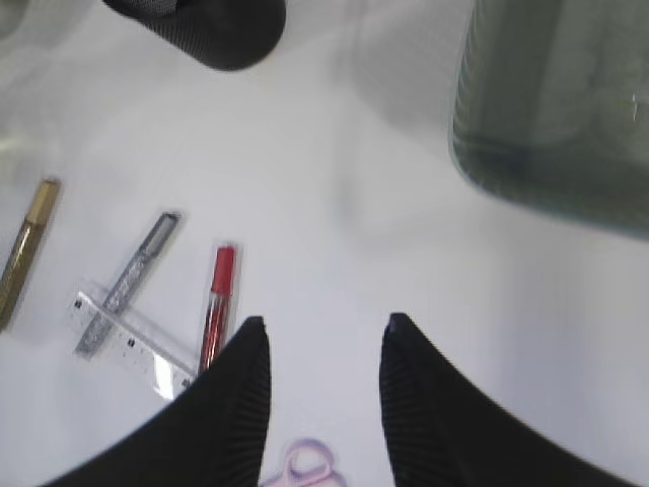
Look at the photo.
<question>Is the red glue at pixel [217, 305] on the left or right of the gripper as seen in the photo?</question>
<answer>left</answer>
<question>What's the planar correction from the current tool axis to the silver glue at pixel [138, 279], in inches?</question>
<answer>left 5.1 inches, then down 4.5 inches</answer>
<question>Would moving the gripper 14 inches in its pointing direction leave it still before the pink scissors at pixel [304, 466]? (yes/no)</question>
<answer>no</answer>
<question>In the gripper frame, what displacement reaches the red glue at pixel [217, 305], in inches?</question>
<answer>left 2.8 inches, then down 4.9 inches, then forward 7.8 inches</answer>
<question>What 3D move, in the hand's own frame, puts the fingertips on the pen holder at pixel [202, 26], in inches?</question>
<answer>left 2.5 inches, then up 2.3 inches, then forward 8.2 inches</answer>
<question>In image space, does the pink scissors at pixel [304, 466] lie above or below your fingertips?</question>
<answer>below</answer>
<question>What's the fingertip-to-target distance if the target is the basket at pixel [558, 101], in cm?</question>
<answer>approximately 25.9 centimeters</answer>
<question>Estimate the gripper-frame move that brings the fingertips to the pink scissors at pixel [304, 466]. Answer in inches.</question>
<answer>left 0.4 inches, then down 8.9 inches, then forward 5.9 inches</answer>
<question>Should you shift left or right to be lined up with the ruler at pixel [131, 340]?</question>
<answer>left</answer>
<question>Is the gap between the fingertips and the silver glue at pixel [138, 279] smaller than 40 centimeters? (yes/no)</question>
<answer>yes</answer>
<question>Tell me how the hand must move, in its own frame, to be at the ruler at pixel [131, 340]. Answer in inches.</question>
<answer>left 5.5 inches, then down 6.3 inches, then forward 8.2 inches</answer>
